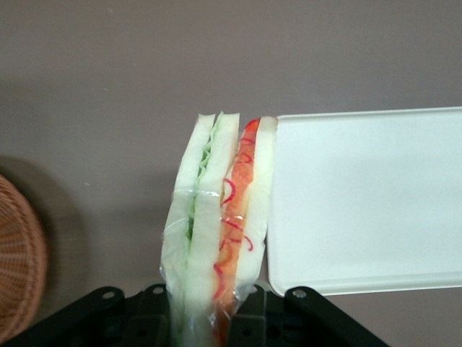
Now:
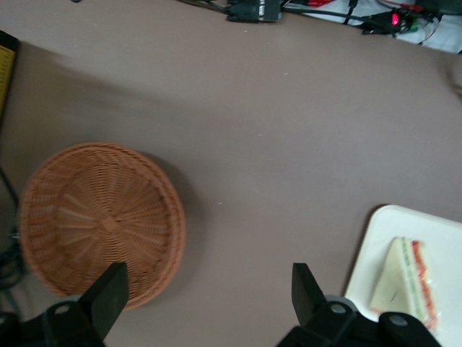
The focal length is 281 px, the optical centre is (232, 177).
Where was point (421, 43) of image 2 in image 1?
out of view
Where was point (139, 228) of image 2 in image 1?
out of view
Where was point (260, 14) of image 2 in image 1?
out of view
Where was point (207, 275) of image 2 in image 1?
[103, 275]
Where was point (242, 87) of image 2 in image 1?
[66, 40]
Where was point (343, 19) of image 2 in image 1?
out of view
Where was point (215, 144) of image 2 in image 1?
[58, 117]
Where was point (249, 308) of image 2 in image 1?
hidden
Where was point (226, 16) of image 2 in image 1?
out of view
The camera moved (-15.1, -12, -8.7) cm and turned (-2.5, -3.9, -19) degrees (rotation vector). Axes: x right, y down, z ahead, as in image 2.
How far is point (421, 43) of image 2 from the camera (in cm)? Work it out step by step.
Match in image 1: out of view, so can't triangulate
Depth by eye ~ 46.5 cm
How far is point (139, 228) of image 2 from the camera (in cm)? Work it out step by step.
Match in image 1: out of view, so can't triangulate
Depth by eye ~ 50.6 cm
